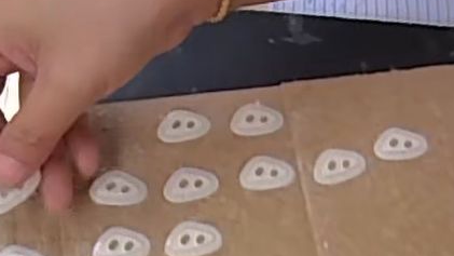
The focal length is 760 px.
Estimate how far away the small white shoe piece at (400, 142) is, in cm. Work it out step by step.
Endpoints: (373, 145), (428, 145)
Physical size ≈ 2.7 cm
Size in pixels = 428 − 373 = 55 px
Distance from the camera = focal length × physical size ÷ size in pixels = 760 × 2.7 ÷ 55 = 37.3 cm
